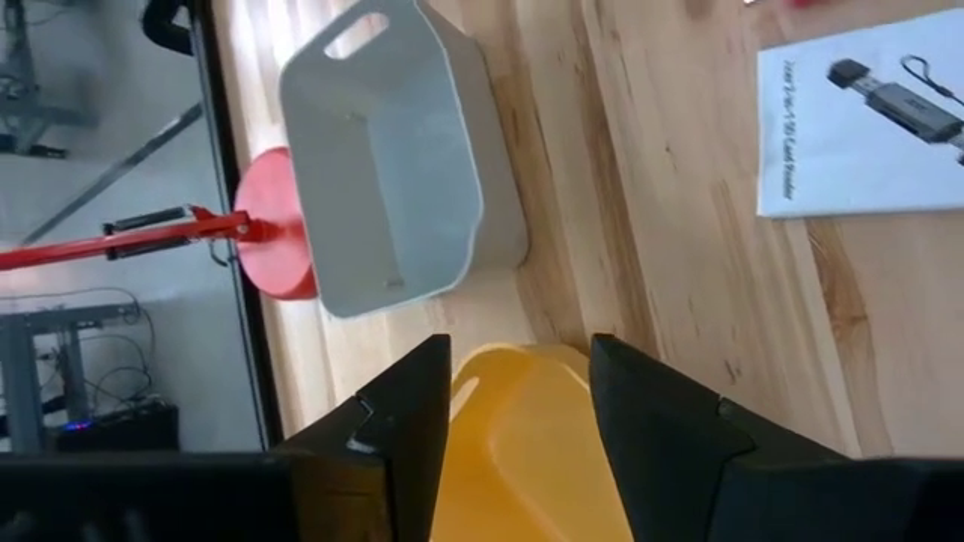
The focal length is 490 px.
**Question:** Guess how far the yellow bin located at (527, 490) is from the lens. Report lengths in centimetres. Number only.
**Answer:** 34.8

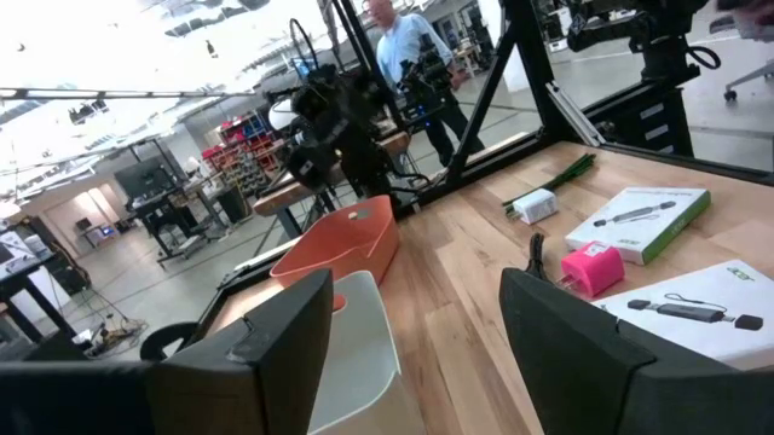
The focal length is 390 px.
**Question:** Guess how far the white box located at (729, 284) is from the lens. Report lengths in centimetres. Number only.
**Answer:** 28.1

